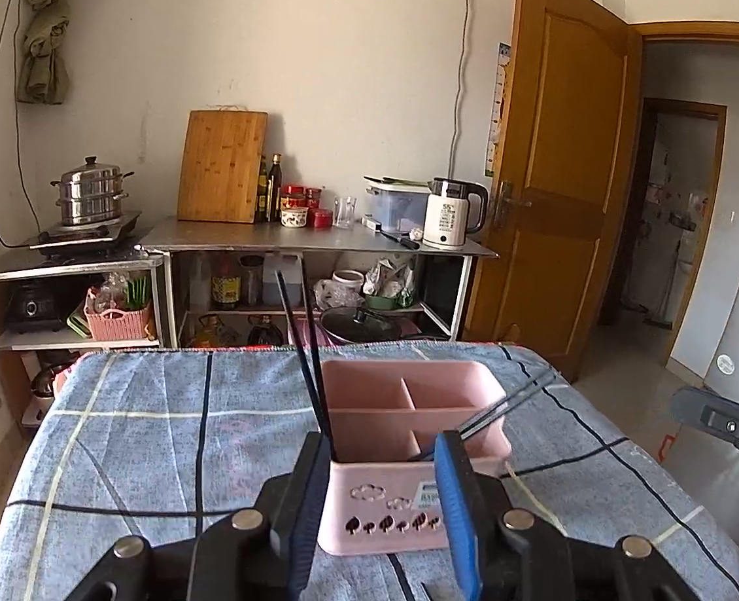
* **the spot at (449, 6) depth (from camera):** 1435mm
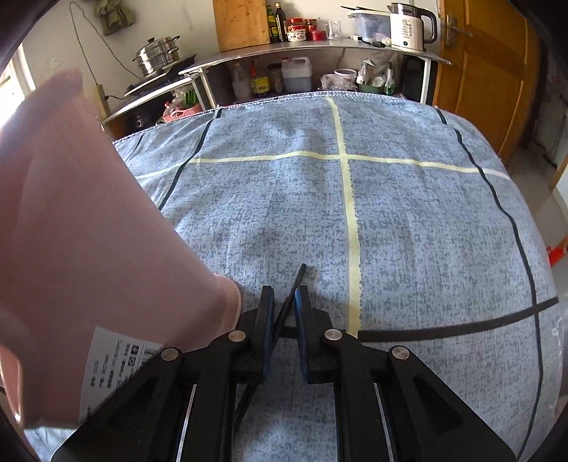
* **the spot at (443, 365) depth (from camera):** 83mm
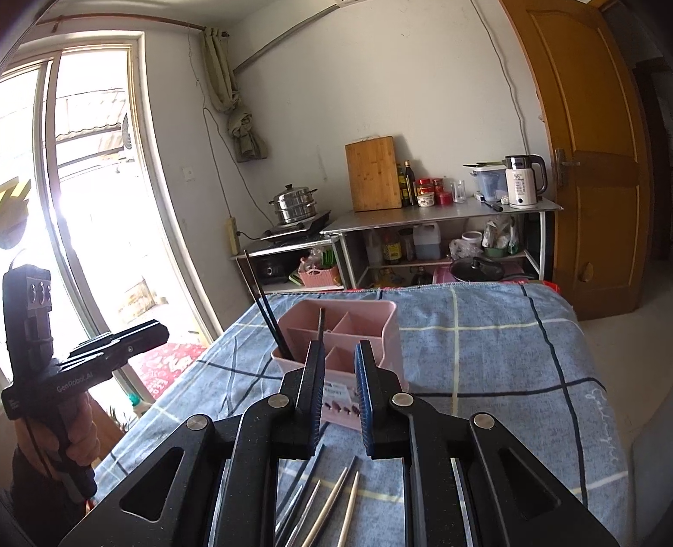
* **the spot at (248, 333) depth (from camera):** 602mm
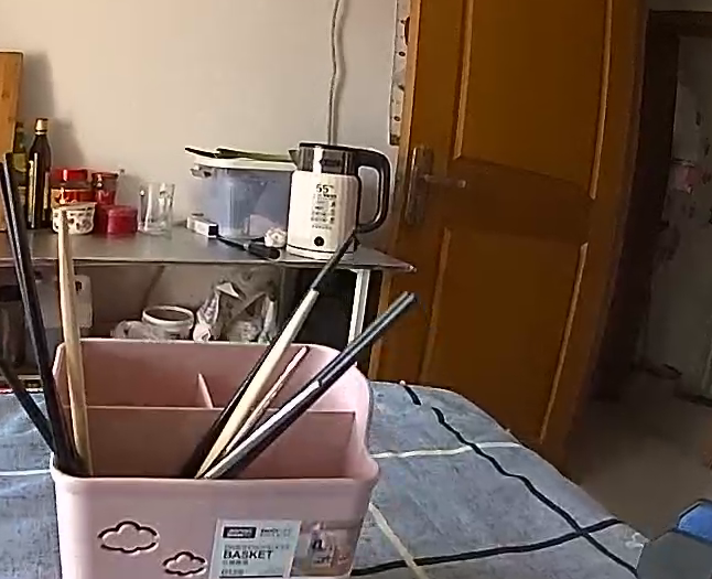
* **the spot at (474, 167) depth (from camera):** 1658mm
